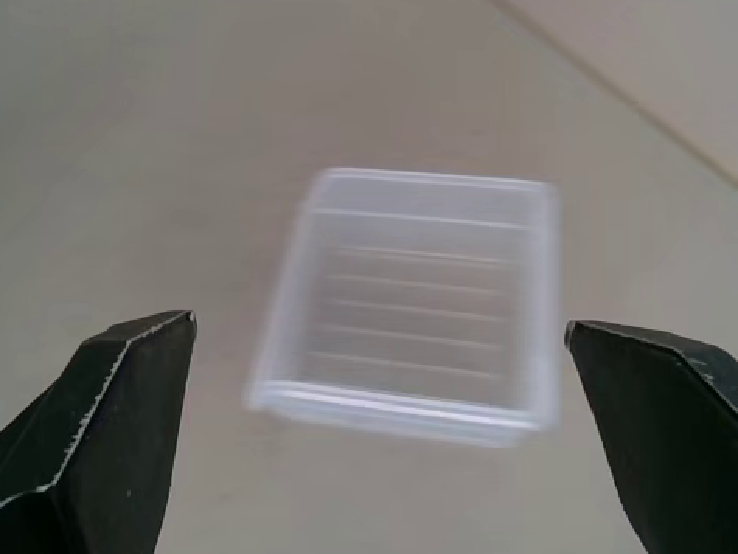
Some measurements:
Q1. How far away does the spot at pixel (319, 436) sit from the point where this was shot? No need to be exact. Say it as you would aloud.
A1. nine inches

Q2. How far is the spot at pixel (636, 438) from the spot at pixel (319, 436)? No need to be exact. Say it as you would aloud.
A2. six inches

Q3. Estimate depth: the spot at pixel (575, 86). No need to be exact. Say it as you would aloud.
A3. fourteen inches

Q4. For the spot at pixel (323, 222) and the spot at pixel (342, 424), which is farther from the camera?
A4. the spot at pixel (323, 222)

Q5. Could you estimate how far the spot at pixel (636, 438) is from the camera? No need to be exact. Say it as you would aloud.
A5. three inches

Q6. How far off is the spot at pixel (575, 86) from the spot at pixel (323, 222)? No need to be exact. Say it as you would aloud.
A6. seven inches

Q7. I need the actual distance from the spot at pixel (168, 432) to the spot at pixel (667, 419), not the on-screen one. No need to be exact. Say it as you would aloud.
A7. three inches

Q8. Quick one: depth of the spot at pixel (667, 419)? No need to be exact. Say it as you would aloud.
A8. three inches

